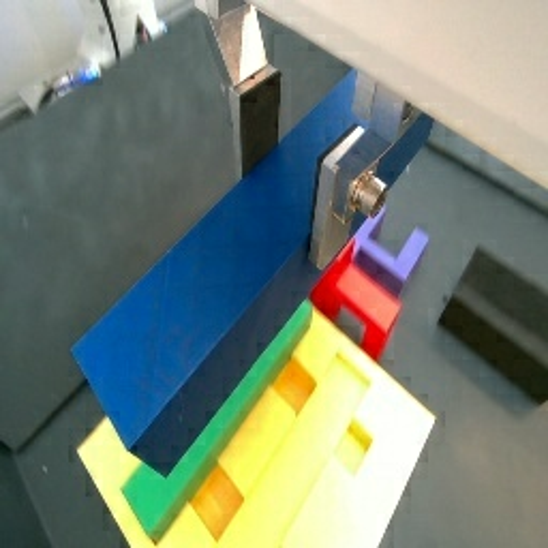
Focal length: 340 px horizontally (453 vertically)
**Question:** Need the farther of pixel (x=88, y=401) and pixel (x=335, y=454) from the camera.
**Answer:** pixel (x=88, y=401)

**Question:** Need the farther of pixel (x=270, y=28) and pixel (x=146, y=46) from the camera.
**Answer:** pixel (x=270, y=28)

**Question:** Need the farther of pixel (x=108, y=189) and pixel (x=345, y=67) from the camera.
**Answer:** pixel (x=345, y=67)

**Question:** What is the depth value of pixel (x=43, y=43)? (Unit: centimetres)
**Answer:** 66.0 centimetres

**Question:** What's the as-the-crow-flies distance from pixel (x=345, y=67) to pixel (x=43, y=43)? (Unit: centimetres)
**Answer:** 59.2 centimetres

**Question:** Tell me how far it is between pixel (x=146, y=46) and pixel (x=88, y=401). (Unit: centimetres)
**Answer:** 32.5 centimetres

